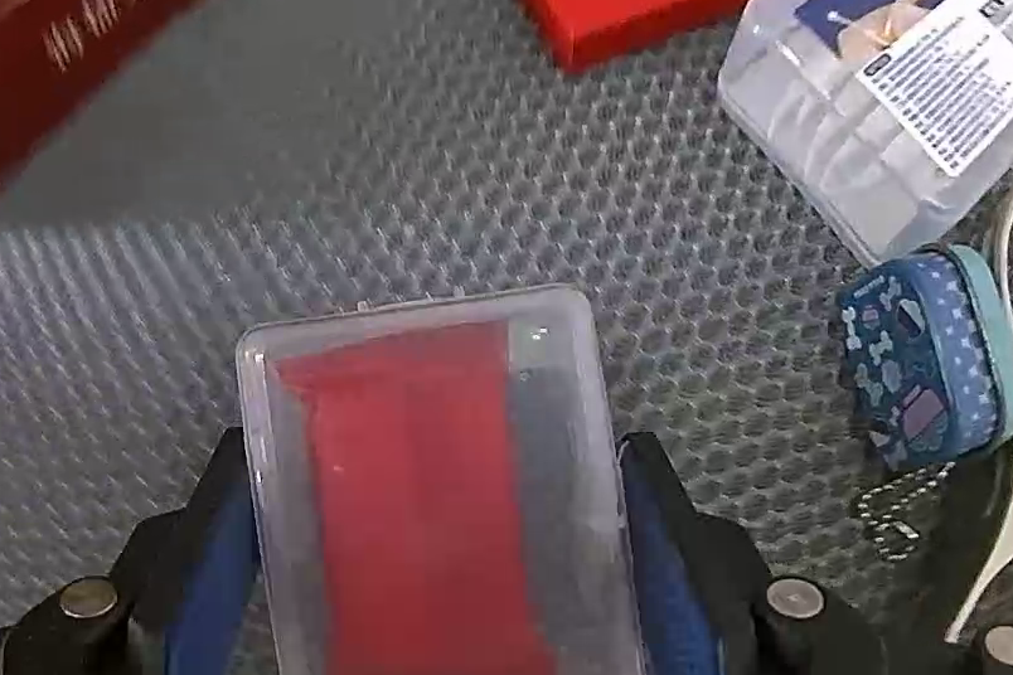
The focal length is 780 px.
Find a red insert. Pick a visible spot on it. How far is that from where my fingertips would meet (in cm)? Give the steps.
Where the fingertips would meet: pixel (447, 468), depth ~ 12.9 cm
Red insert: pixel (434, 636), depth ~ 9.7 cm
Forward = object depth - fingertip depth = 9.7 - 12.9 = -3.2 cm
Right of the fingertips ~ -0.2 cm
Down from the fingertips ~ 1.6 cm
Straight-line distance = sqrt(forward**2 + right**2 + down**2) = sqrt((-3.2)**2 + (-0.2)**2 + 1.6**2) = 3.6 cm
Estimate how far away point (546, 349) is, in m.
0.12
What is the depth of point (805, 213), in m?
0.15
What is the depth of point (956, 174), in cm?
11.7
